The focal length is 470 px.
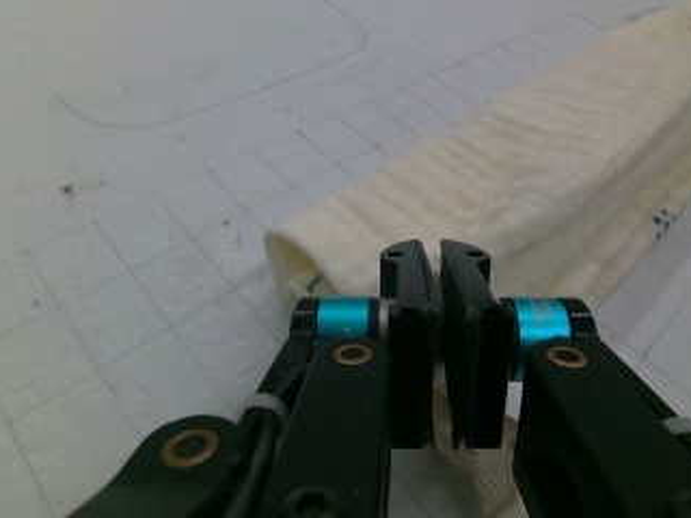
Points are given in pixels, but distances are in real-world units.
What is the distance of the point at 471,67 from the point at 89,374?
0.688 ft

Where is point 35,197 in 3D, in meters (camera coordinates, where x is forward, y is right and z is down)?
(0.157, -0.098, -0.020)

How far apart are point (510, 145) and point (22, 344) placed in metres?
0.163

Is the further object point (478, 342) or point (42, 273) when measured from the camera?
point (42, 273)

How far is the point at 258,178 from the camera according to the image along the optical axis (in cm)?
17.0

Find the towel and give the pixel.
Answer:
(577,141)

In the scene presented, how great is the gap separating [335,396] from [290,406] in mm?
12

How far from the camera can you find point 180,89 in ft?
0.654

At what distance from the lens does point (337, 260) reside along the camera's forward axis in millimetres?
119

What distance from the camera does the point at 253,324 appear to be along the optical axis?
0.440 feet

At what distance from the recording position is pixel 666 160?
0.176 meters

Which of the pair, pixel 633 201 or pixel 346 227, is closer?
pixel 346 227

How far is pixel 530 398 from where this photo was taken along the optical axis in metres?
0.069

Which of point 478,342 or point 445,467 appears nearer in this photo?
point 478,342

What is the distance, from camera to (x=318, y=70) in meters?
0.218

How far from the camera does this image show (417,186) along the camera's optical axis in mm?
156

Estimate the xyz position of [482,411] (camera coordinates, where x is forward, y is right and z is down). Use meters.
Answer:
(0.077, 0.023, 0.026)

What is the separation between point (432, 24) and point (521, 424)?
0.798 feet
